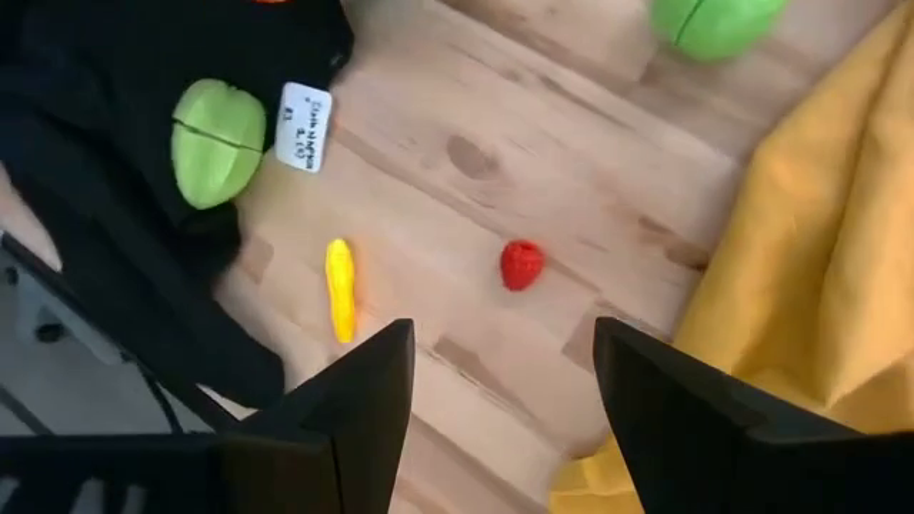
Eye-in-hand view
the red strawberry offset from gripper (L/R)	right 19 mm
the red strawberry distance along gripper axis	134 mm
